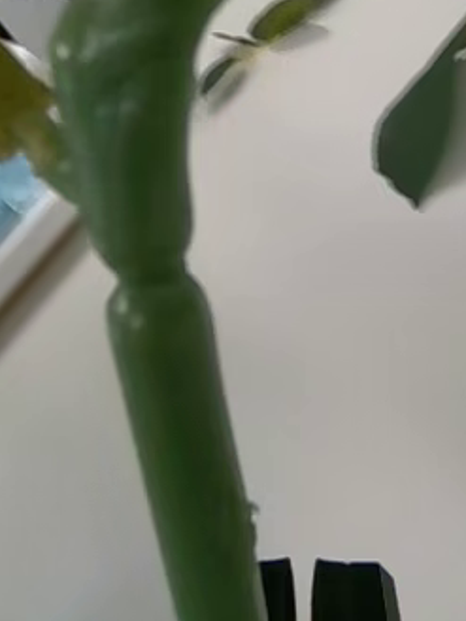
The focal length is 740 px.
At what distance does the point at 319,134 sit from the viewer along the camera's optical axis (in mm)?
428

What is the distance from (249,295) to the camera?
38.7 centimetres

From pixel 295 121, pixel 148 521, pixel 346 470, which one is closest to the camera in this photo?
pixel 346 470

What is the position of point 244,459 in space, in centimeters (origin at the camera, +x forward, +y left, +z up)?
(32.6, -0.5, -6.2)

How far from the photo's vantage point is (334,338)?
32.8cm

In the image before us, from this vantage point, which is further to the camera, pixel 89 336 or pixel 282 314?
pixel 89 336

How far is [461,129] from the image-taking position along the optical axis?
348mm

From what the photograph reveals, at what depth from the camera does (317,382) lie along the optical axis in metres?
0.322

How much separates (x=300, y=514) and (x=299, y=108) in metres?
0.268

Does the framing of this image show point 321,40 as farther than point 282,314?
Yes

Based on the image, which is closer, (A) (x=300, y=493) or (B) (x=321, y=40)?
(A) (x=300, y=493)

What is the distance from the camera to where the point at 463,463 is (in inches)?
10.07

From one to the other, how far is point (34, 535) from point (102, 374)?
89mm

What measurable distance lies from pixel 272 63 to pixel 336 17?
5.7 cm

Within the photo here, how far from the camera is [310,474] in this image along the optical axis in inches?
11.72

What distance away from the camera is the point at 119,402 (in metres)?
0.408

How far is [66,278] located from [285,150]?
191 millimetres

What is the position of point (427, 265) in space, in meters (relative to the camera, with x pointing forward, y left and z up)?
(0.315, -0.084, 0.020)

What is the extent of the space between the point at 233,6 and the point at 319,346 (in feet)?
1.383

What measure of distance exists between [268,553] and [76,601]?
0.105 meters

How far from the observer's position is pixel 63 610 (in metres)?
0.349

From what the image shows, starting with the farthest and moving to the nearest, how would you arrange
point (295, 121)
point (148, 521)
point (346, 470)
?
point (295, 121) > point (148, 521) > point (346, 470)

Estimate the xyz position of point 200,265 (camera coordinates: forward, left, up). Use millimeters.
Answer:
(433, 18, 27)
